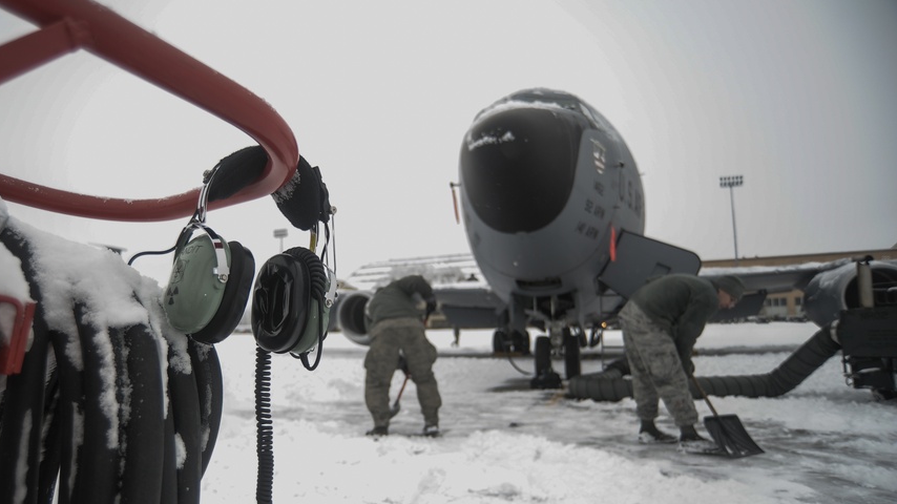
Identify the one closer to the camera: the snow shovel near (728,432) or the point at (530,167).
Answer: the snow shovel near (728,432)
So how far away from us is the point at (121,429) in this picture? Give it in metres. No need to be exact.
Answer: 1.6 meters
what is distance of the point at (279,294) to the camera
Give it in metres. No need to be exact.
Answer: 1.9 meters
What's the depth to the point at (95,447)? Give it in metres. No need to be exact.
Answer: 1.6 meters
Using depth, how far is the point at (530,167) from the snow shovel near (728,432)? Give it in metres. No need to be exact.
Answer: 3.2 meters
